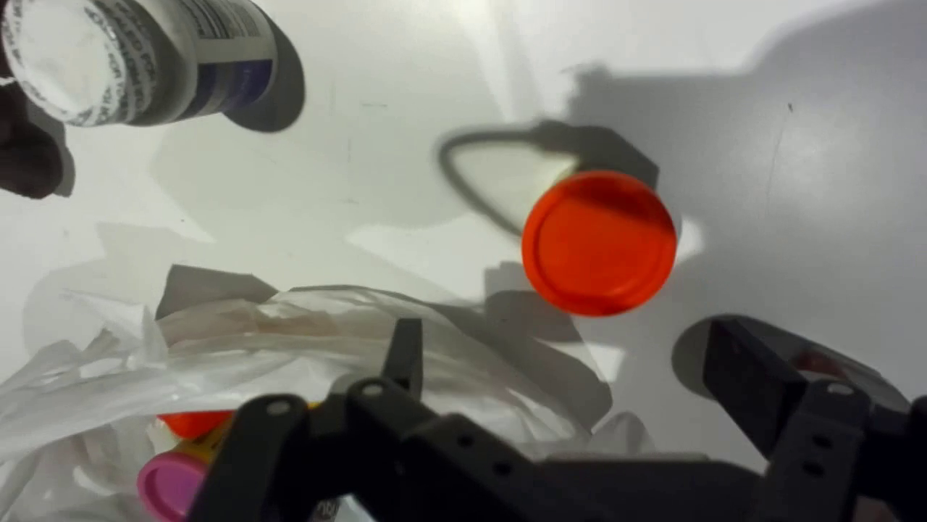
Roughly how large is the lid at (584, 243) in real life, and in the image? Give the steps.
True size ≈ 5.1 cm
Edges: (522, 243), (676, 243)
Size in the image = 676 − 522 = 154 px
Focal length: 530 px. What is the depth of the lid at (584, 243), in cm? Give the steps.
Distance = focal length × true size / size in the image = 530 × 5.1 / 154 = 17.6 cm
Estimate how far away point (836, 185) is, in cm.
20.6
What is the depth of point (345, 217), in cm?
25.2
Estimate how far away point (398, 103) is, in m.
0.225
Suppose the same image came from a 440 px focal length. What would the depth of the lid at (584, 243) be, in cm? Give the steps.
Distance = focal length × true size / size in the image = 440 × 5.1 / 154 = 14.6 cm
